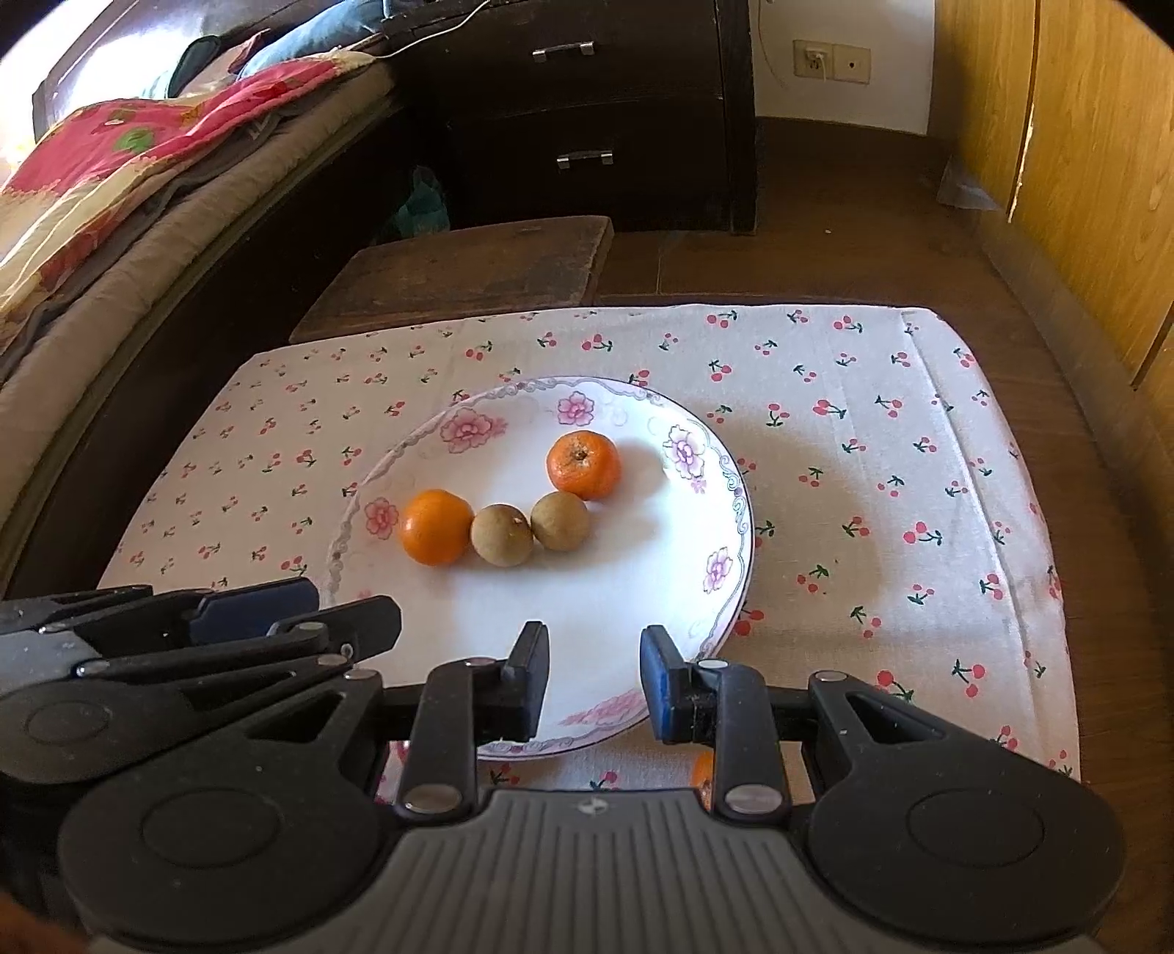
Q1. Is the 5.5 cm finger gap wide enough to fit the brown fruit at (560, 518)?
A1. yes

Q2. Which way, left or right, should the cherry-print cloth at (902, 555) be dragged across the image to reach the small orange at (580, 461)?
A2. left

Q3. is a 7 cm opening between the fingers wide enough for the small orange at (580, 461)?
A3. yes

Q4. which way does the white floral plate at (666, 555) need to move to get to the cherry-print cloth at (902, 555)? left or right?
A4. right

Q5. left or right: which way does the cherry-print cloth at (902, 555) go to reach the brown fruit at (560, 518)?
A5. left

